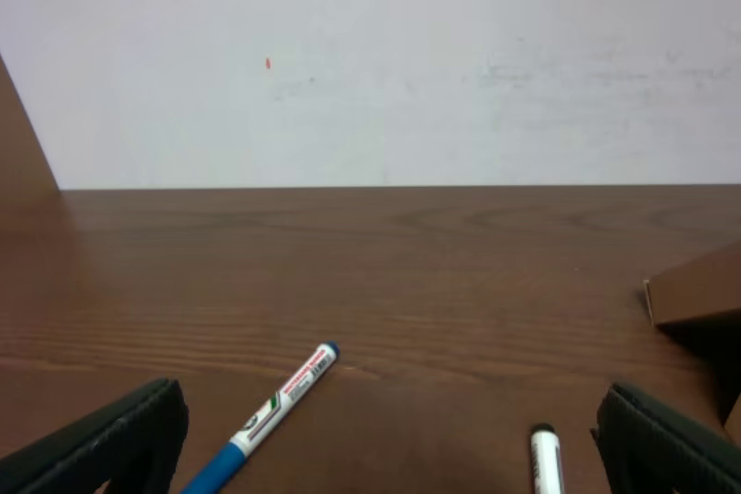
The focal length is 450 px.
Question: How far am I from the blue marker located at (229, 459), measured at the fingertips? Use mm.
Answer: 210

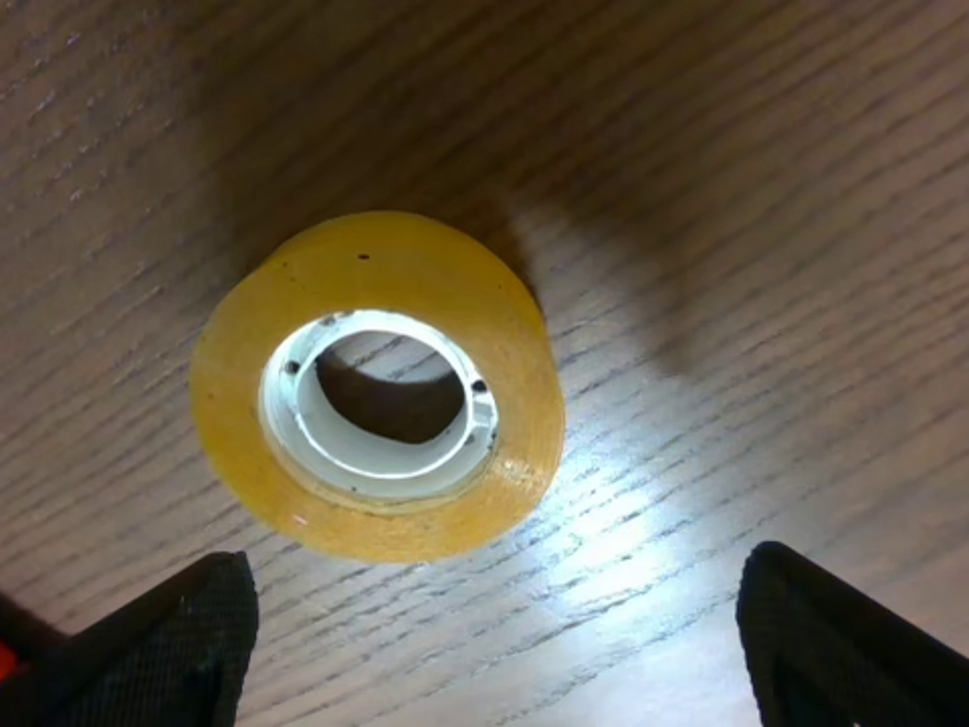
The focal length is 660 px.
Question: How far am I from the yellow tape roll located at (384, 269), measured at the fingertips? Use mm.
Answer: 50

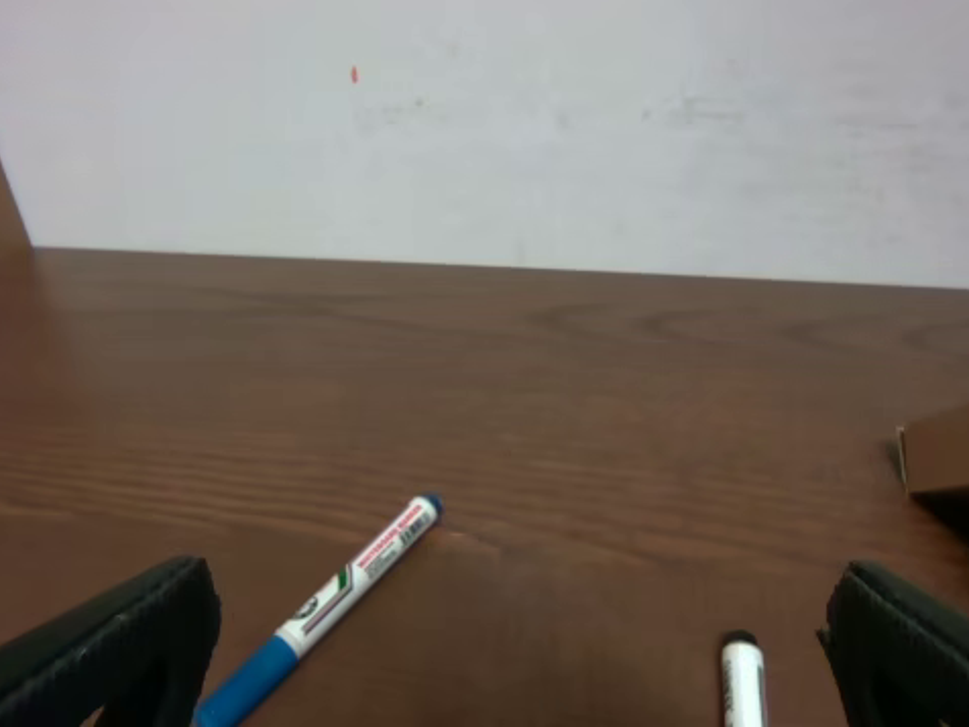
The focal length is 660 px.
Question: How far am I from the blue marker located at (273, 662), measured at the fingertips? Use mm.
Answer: 208

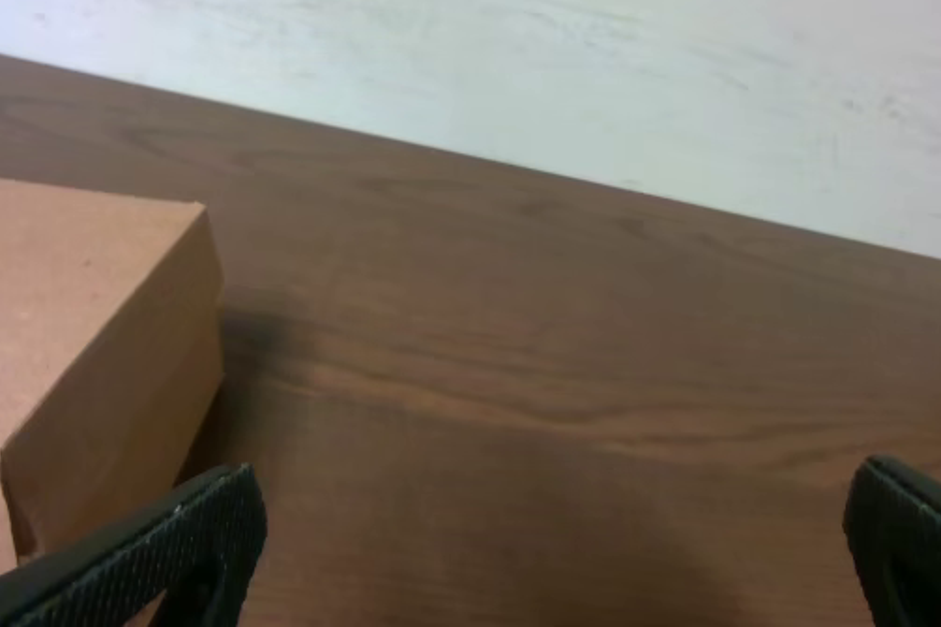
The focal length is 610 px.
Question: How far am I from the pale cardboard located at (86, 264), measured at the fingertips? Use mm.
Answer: 189

